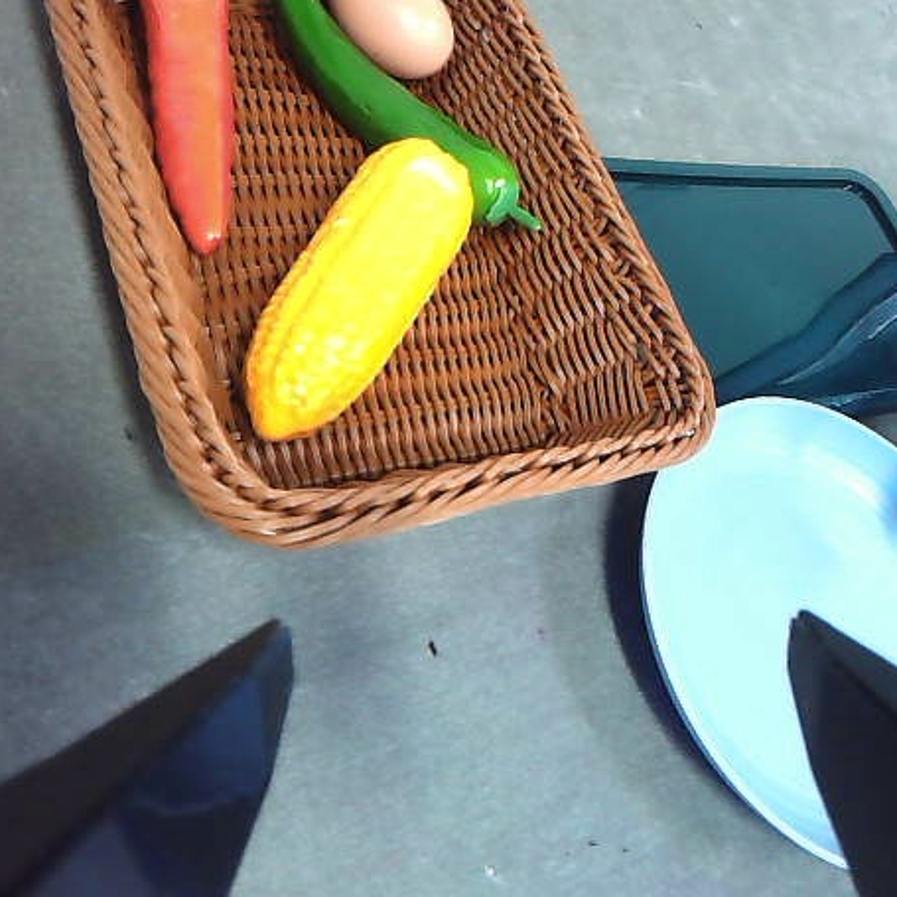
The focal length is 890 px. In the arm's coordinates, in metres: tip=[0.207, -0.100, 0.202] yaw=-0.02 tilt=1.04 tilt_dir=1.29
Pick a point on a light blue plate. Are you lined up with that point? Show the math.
Light blue plate: at (825, 582)
Spot straight below the gripper: (295, 873)
Error right in the image ~ 0.218 m
Error up in the image ~ 0.134 m
Image right, in the arm's axes = (cos(yaw), sin(yaw)) = (cos(-0.02), sin(-0.02)) = (1.000, -0.020)
Image up, in the arm's axes = (-sin(yaw), cos(yaw)) = (0.020, 1.000)
Move = error right * image right + error up * image up = 0.218 * (1.000, -0.020) + 0.134 * (0.020, 1.000) = (0.221, 0.130) m
Target = tip + move = (0.207, -0.100) + (0.221, 0.130) = (0.428, 0.030) m
Length of the move = sqrt(0.221**2 + 0.130**2) = 0.256 m
Lined up (within 0.02 m)? 0.256 >= 0.02, so no
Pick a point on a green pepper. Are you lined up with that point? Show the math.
Green pepper: at (373, 89)
Spot straight below the gripper: (295, 873)
Error right in the image ~ -0.025 m, ignoring height (the point only appears right of the landing spot because of the viewpoint)
Error up in the image ~ 0.289 m
Image right, in the arm's axes = (cos(yaw), sin(yaw)) = (cos(-0.02), sin(-0.02)) = (1.000, -0.020)
Image up, in the arm's axes = (-sin(yaw), cos(yaw)) = (0.020, 1.000)
Move = error right * image right + error up * image up = -0.025 * (1.000, -0.020) + 0.289 * (0.020, 1.000) = (-0.019, 0.289) m
Target = tip + move = (0.207, -0.100) + (-0.019, 0.289) = (0.188, 0.189) m
Length of the move = sqrt((-0.019)**2 + 0.289**2) = 0.290 m
Lined up (within 0.02 m)? 0.290 >= 0.02, so no
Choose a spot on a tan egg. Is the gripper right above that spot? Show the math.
Tan egg: at (393, 16)
Spot straight below the gripper: (295, 873)
Error right in the image ~ -0.024 m, ignoring height (the point only appears right of the landing spot because of the viewpoint)
Error up in the image ~ 0.328 m
Image right, in the arm's axes = (cos(yaw), sin(yaw)) = (cos(-0.02), sin(-0.02)) = (1.000, -0.020)
Image up, in the arm's axes = (-sin(yaw), cos(yaw)) = (0.020, 1.000)
Move = error right * image right + error up * image up = -0.024 * (1.000, -0.020) + 0.328 * (0.020, 1.000) = (-0.017, 0.328) m
Target = tip + move = (0.207, -0.100) + (-0.017, 0.328) = (0.190, 0.228) m
Length of the move = sqrt((-0.017)**2 + 0.328**2) = 0.328 m
Lined up (within 0.02 m)? 0.328 >= 0.02, so no
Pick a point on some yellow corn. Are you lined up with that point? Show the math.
Yellow corn: at (355, 286)
Spot straight below the gripper: (295, 873)
Error right in the image ~ -0.020 m, ignoring height (the point only appears right of the landing spot because of the viewpoint)
Error up in the image ~ 0.167 m
Image right, in the arm's axes = (cos(yaw), sin(yaw)) = (cos(-0.02), sin(-0.02)) = (1.000, -0.020)
Image up, in the arm's axes = (-sin(yaw), cos(yaw)) = (0.020, 1.000)
Move = error right * image right + error up * image up = -0.020 * (1.000, -0.020) + 0.167 * (0.020, 1.000) = (-0.017, 0.167) m
Target = tip + move = (0.207, -0.100) + (-0.017, 0.167) = (0.190, 0.067) m
Length of the move = sqrt((-0.017)**2 + 0.167**2) = 0.168 m
Lined up (within 0.02 m)? 0.168 >= 0.02, so no
